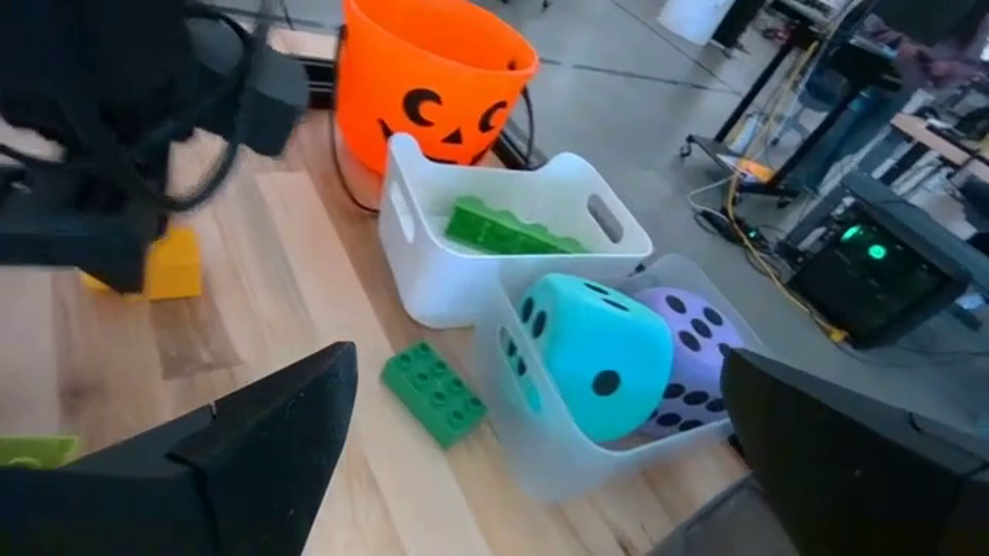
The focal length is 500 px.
<question>Where the white bin at pixel [418, 264] currently is, that's where the green brick at pixel [436, 393] should go; what's the move in the camera's left/right, up/down and forward/back directions?
1) left: 1.6 cm, up: 7.9 cm, forward: 3.0 cm
2) left: 1.6 cm, down: 7.9 cm, forward: 3.0 cm</question>
<answer>1)</answer>
<question>Fingers open to 8 cm. Is the green brick at pixel [436, 393] too wide for them?
1) Yes
2) No</question>
<answer>2)</answer>
